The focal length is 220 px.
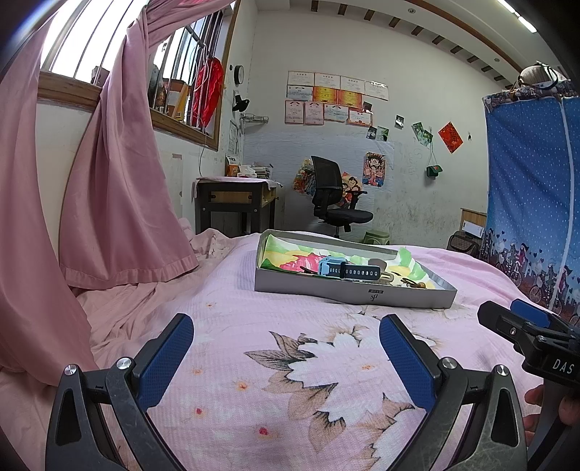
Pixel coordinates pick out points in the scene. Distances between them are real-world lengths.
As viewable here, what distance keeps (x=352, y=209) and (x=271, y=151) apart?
103.8cm

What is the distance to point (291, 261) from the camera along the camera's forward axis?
425 mm

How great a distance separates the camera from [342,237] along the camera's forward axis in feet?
7.657

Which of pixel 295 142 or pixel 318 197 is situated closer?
pixel 318 197

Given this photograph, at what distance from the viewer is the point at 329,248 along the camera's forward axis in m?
0.532

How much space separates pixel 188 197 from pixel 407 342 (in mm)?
1208

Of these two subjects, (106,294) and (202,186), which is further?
(202,186)

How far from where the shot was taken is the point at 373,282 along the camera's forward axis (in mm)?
300

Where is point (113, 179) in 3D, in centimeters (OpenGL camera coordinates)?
(-40.5, 17.0, -38.3)

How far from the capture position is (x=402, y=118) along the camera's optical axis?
1.980 metres

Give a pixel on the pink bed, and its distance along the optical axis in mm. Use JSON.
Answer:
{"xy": [253, 362], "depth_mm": 165}

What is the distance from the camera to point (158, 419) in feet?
0.356

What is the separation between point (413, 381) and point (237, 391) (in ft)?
0.411

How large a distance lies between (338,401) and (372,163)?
2.480 metres

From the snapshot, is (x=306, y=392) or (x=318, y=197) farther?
(x=318, y=197)

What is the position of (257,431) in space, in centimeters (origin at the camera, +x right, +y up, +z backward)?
(-1.9, -11.9, -11.1)

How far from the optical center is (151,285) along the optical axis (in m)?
0.523

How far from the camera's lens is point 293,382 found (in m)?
0.146
